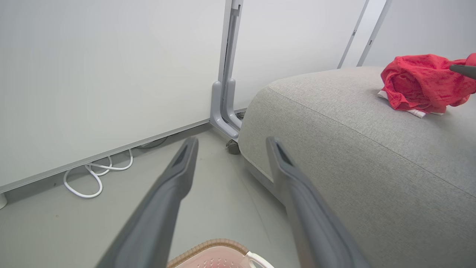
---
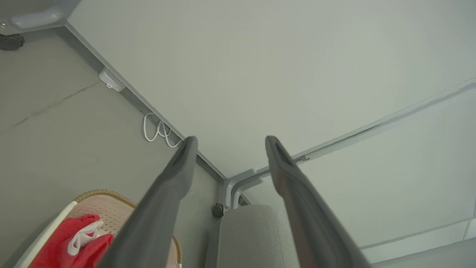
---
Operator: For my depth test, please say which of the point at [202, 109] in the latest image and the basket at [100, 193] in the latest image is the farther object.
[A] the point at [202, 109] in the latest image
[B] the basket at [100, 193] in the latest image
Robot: [A] the point at [202, 109] in the latest image
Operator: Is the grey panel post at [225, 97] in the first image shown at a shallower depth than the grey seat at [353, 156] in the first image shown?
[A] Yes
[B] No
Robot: [B] No
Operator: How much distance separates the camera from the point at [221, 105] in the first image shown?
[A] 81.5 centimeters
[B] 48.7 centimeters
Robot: [A] 81.5 centimeters
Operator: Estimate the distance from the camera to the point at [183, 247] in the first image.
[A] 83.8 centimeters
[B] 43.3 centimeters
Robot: [B] 43.3 centimeters
